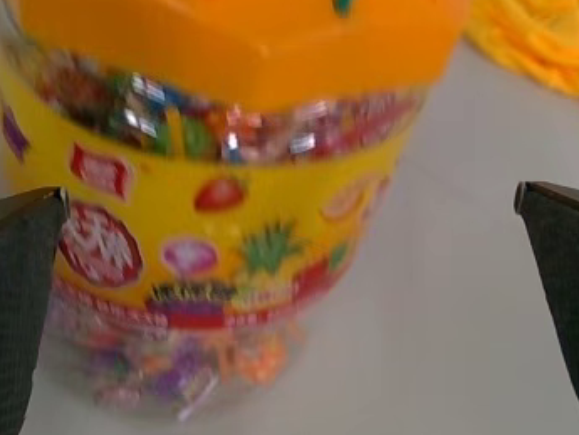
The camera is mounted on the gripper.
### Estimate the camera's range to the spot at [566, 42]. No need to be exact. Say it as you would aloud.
Fifty-four centimetres.

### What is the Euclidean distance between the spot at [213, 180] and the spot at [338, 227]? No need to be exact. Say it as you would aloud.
Six centimetres.

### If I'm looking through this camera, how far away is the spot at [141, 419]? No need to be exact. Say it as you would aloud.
Twenty-nine centimetres.

